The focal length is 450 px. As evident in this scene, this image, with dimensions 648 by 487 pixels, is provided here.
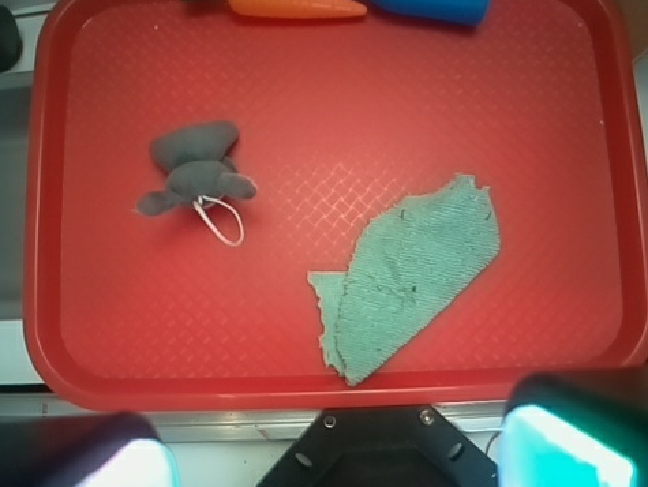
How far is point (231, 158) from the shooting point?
12.12 inches

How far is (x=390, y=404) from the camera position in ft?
0.885

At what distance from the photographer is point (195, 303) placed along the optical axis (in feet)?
0.958

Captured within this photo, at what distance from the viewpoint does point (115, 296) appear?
0.294 m

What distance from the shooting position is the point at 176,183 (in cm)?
26.6

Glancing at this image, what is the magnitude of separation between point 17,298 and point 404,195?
0.907ft

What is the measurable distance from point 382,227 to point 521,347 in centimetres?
12.1

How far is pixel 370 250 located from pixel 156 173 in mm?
152

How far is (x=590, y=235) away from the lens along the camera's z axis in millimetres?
297

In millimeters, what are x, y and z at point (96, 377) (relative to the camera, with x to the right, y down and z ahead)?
(-148, 86, 286)

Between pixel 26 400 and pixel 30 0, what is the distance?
29.1 cm

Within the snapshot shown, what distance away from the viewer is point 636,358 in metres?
0.275

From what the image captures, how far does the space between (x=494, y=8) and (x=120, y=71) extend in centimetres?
27.0

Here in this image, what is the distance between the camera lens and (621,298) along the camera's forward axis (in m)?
0.290

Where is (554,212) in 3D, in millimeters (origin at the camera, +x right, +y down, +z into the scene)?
(157, -22, 299)

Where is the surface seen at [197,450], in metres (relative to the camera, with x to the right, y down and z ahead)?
(-0.082, 0.133, 0.280)

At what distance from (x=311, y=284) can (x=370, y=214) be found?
0.060 meters

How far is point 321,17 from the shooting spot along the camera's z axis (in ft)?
1.053
